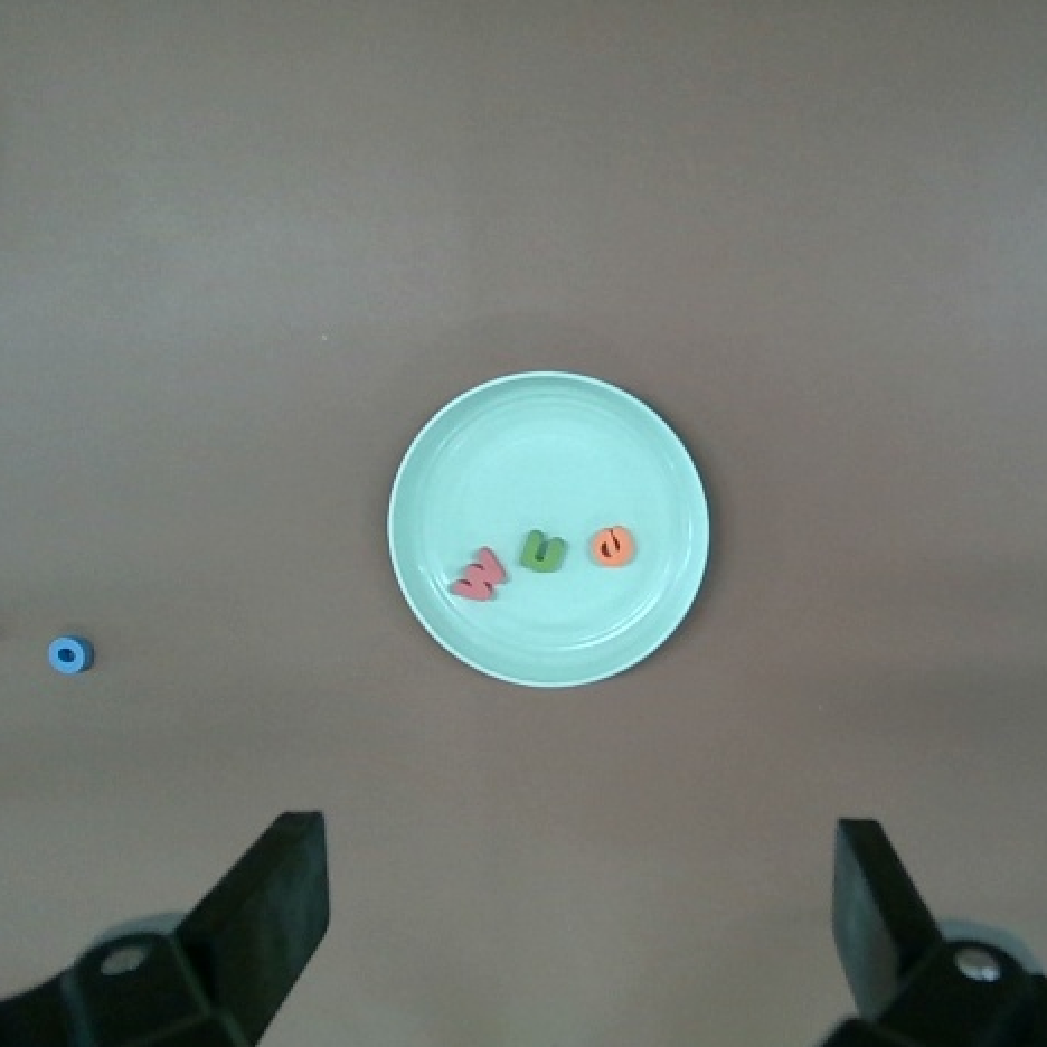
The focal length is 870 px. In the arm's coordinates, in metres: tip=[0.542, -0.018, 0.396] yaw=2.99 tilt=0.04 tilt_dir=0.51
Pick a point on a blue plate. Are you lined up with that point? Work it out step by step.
Blue plate: pixel (553, 453)
Spot straight below the gripper: (643, 528)
Offset right in the image ≈ -0.056 m
Offset up in the image ≈ 0.048 m
Image right, in the arm's axes = (cos(yaw), sin(yaw)) = (cos(2.99), sin(2.99)) = (-0.989, 0.151)
Image up, in the arm's axes = (-sin(yaw), cos(yaw)) = (-0.151, -0.989)
Move = offset right × image right + offset up × image up = -0.056 × (-0.989, 0.151) + 0.048 × (-0.151, -0.989) = (0.048, -0.056) m
New position = tip + move = (0.542, -0.018) + (0.048, -0.056) = (0.590, -0.074) m
Length of the move = √(0.048² + (-0.056)²) = 0.074 m
Lined up (within 0.02 m)? 0.074 ≥ 0.02, so no
